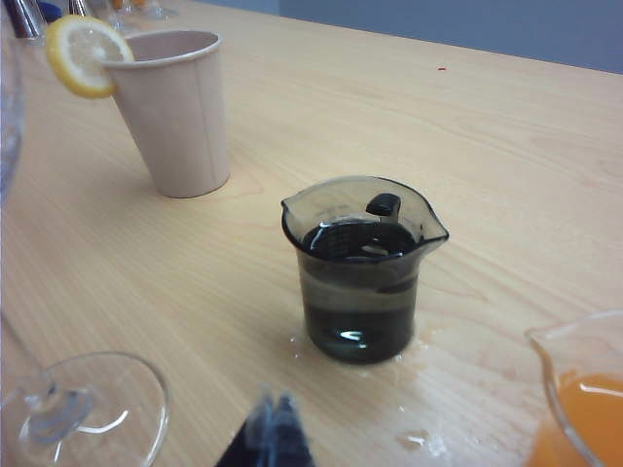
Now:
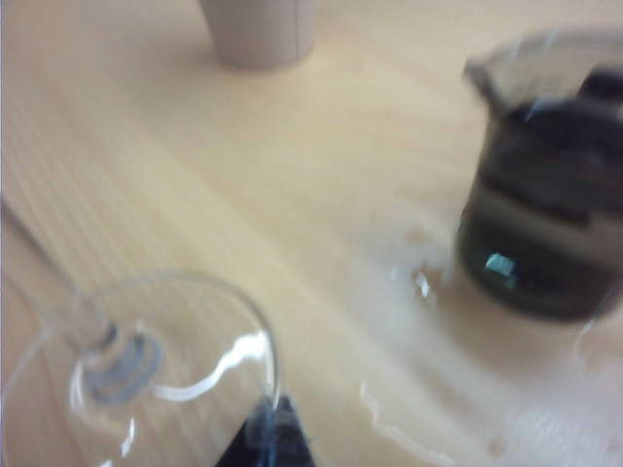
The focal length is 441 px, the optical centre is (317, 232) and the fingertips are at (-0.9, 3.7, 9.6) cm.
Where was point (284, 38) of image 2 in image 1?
[203, 174]
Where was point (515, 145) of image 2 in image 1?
[311, 258]
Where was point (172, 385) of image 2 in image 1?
[93, 427]
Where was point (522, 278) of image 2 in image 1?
[346, 342]
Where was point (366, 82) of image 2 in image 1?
[265, 202]
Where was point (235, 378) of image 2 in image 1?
[137, 421]
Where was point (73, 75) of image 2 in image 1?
[40, 205]
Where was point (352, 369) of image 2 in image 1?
[232, 419]
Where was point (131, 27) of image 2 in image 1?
[90, 166]
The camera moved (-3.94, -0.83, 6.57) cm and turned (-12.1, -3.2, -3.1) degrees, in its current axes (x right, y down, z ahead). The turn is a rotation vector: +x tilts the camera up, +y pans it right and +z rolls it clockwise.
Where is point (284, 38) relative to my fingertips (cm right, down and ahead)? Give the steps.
Match in image 1: (203, 174)
Lens distortion: small
With the camera's turn undone = (203, 174) rotated by (12.1, 3.2, 3.1) degrees = (230, 71)
Disparity in x = 230 - 284 = -54 px
Pixels from centre = 230 - 317 = -87 px
Depth = (focal length · move right - pixels from centre · move ahead) / disparity = (441 · (-3.94) - (-87) · 6.57) / (-54) = (-1737.54 - (-571.59)) / (-54) = -1165.95 / (-54) = 21.6 cm
Right of the camera = (x - centre x) · depth / focal length = (284 - 317) · 21.6 / 441 = -1.6 cm
Down from the camera = (y - centre y) · depth / focal length = (38 - 232) · 21.6 / 441 = -9.5 cm
Offset = (right, down, depth) - fingertips = (-1.6, -9.5, 21.6) - (-0.9, 3.7, 9.6) = (-0.7, -13.2, 12.0) cm
Would the fingertips close on that exact spot? no
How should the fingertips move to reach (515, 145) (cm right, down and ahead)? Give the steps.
Match in image 1: (311, 258)
Lens distortion: small
With the camera's turn undone = (311, 258) rotated by (12.1, 3.2, 3.1) degrees = (337, 165)
Disparity in x = 337 - 515 = -178 px
Pixels from centre = 337 - 317 = 20 px
Depth = (focal length · move right - pixels from centre · move ahead) / disparity = (441 · (-3.94) - 20 · 6.57) / (-178) = (-1737.54 - 131.4) / (-178) = -1868.94 / (-178) = 10.5 cm
Right of the camera = (x - centre x) · depth / focal length = (515 - 317) · 10.5 / 441 = 4.7 cm
Down from the camera = (y - centre y) · depth / focal length = (145 - 232) · 10.5 / 441 = -2.1 cm
Offset = (right, down, depth) - fingertips = (4.7, -2.1, 10.5) - (-0.9, 3.7, 9.6) = (5.6, -5.8, 0.9) cm
Would the fingertips close on that exact spot? no
